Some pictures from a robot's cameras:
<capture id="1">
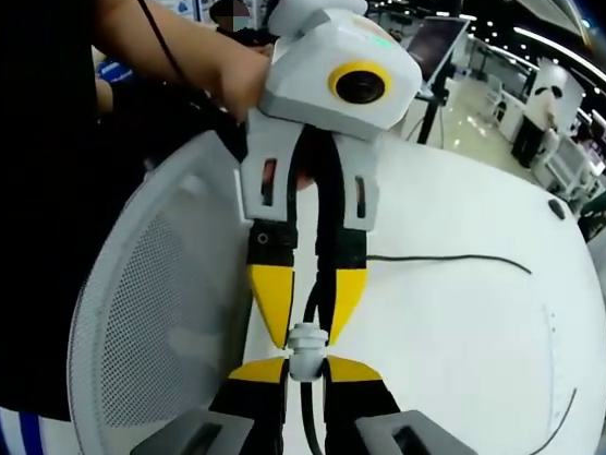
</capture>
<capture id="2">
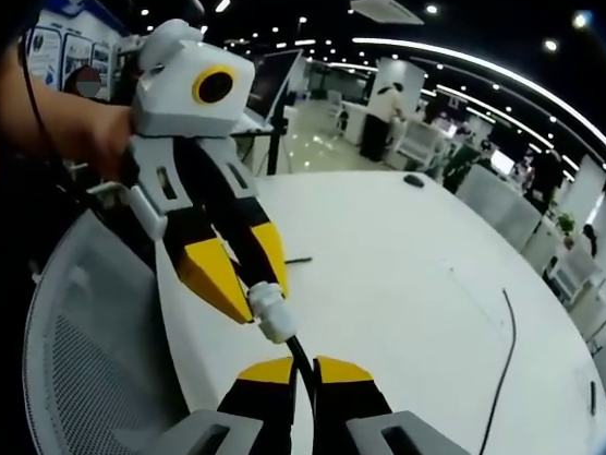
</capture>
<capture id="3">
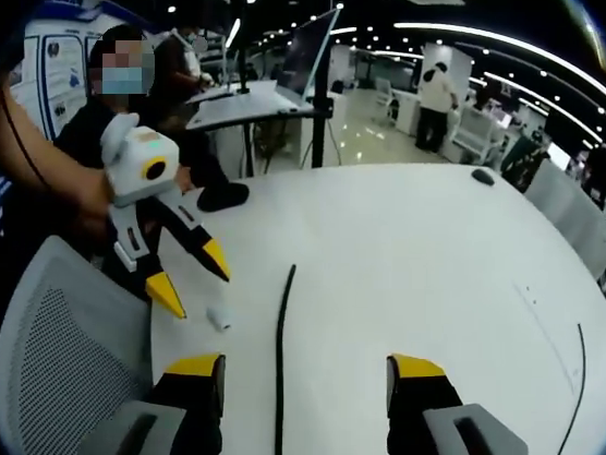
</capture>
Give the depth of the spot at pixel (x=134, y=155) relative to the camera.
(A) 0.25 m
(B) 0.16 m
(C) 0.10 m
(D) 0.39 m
B
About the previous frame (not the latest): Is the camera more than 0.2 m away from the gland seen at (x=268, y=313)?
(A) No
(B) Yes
A
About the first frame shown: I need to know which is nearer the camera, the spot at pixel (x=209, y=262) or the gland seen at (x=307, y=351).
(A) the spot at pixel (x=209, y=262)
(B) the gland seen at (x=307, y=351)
B
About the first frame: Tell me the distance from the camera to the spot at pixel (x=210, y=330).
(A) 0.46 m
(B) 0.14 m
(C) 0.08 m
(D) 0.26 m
D
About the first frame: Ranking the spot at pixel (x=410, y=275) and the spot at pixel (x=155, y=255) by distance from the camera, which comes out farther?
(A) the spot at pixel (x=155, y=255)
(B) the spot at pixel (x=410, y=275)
B
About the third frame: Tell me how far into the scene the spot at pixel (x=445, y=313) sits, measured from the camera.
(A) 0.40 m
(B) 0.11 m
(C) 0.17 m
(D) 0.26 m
D
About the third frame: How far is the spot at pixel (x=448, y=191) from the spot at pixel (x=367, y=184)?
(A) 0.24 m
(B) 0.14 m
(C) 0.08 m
A
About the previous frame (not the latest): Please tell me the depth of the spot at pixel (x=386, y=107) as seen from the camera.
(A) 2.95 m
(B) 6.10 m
A
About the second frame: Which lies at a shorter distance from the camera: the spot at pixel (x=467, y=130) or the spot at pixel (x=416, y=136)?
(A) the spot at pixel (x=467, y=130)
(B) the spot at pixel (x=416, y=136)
B
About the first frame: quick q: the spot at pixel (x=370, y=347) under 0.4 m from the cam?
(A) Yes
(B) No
A
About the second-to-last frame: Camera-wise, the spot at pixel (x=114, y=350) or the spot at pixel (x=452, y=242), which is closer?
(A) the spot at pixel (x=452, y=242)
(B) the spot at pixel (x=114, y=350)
B
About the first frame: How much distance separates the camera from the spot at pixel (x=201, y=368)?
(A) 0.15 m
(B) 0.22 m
B
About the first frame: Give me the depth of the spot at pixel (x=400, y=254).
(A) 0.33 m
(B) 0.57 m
A
